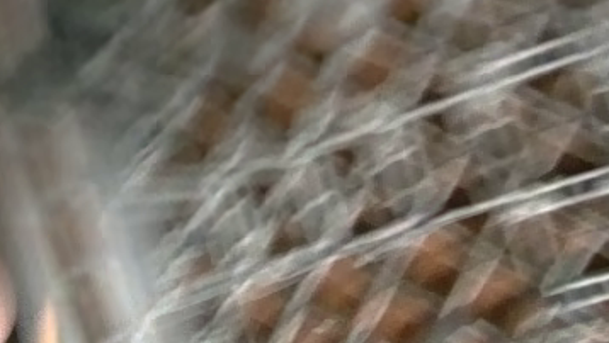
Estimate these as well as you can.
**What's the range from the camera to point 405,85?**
0.295 m

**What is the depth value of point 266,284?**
0.329 m

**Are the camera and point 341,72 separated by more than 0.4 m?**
no

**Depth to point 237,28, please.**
0.332 m

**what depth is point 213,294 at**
0.341 m

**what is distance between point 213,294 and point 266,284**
0.036 m

